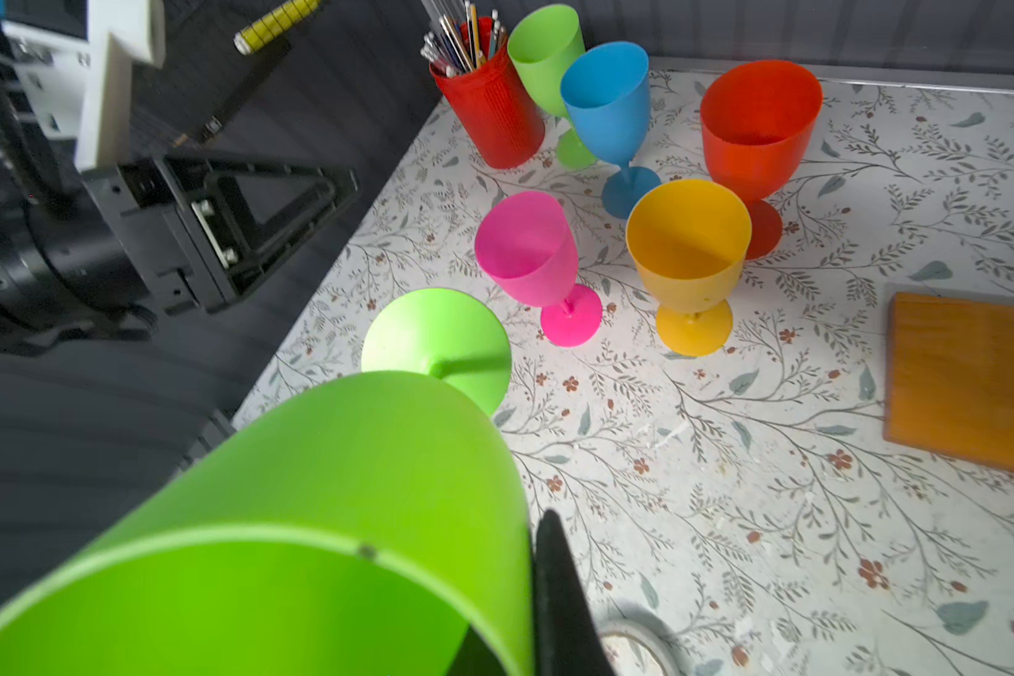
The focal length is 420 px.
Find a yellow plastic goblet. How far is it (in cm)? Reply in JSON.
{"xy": [688, 235], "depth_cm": 35.6}
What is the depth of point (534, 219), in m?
0.39
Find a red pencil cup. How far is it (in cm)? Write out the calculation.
Location: (494, 106)
Edges: (473, 70), (522, 162)
Span in the image = √((522 − 473)² + (162 − 70)²) = 104 px
Physical span ≈ 14.0 cm
Distance from the camera = focal length × physical span ÷ span in the image = 420 × 14.0 ÷ 104 = 56.5 cm
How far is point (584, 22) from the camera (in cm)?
65.7
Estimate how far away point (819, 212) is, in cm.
43.5
